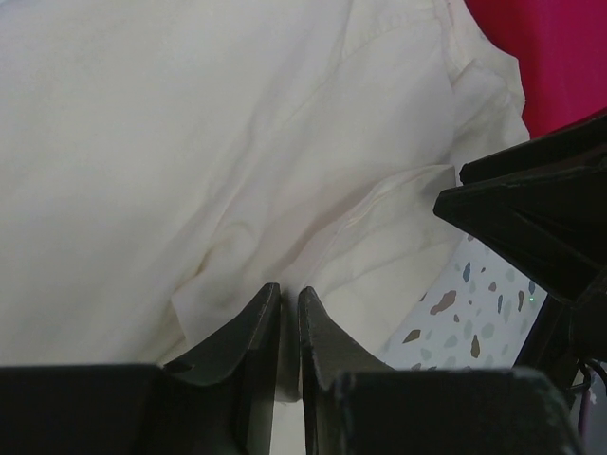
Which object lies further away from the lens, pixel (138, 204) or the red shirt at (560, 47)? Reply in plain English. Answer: Probably the red shirt at (560, 47).
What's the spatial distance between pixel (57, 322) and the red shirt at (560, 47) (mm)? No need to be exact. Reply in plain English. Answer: Somewhere around 377 millimeters.
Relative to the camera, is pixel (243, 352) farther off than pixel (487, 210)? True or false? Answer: false
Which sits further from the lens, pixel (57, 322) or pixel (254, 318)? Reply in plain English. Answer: Pixel (57, 322) is the farther one.
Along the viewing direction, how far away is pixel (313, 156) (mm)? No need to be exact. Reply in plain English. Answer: Estimated at 204 millimeters.
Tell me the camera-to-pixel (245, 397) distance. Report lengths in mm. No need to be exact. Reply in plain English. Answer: It's 70 millimeters away.
